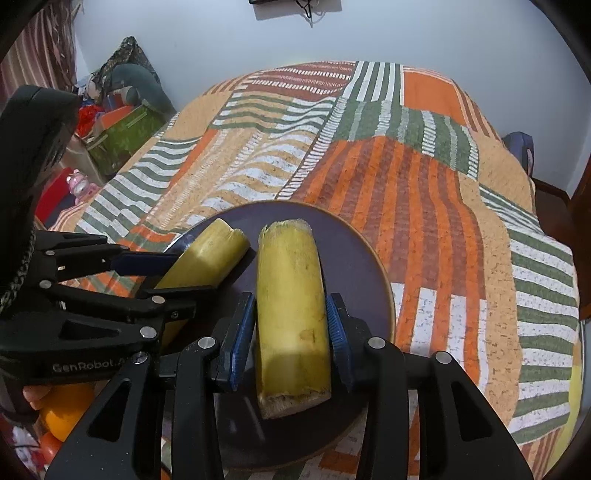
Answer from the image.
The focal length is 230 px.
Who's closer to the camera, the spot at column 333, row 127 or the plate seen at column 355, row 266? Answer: the plate seen at column 355, row 266
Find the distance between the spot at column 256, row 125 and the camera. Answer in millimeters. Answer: ~305 millimeters
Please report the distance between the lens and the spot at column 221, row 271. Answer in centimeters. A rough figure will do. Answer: ~15 centimeters
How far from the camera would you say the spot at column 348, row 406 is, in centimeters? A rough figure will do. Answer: ~9 centimeters
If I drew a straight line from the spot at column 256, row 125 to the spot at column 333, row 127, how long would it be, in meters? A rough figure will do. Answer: ~0.11 meters
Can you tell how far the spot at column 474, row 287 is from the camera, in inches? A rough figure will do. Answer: ~5 inches
